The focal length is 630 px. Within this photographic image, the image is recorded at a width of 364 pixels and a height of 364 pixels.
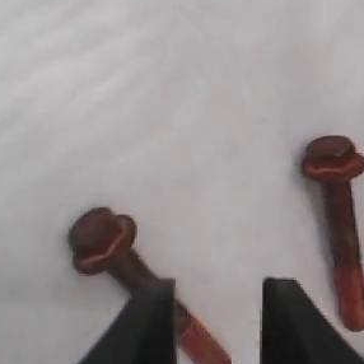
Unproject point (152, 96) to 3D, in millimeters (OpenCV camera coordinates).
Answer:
(-9, -25, 183)

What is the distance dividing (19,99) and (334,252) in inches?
4.55

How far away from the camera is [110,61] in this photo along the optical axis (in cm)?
17.6

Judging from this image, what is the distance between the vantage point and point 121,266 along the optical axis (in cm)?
17.5

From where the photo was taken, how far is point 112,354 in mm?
89

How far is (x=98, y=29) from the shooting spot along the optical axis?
0.566ft

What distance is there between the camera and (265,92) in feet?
0.644

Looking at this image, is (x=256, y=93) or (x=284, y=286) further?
(x=256, y=93)

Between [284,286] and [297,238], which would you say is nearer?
[284,286]

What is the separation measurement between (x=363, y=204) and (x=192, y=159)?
2.76 inches

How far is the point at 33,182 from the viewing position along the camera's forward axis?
0.578 feet

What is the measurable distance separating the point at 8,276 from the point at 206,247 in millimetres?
61

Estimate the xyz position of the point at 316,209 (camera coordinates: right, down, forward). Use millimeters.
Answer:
(46, 9, 215)

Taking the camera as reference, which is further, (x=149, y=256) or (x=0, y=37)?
(x=149, y=256)

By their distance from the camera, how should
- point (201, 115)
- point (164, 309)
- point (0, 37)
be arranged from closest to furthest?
point (164, 309) → point (0, 37) → point (201, 115)

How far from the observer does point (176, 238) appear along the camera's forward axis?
0.644 feet

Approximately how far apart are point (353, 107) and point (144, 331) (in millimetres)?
140

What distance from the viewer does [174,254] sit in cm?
19.8

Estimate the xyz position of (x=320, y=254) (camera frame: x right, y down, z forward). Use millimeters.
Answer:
(49, 26, 220)

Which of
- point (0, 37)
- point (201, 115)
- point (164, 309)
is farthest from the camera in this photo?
point (201, 115)

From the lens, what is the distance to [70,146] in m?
0.177

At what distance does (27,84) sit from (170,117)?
42 mm

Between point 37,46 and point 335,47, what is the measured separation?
0.313ft
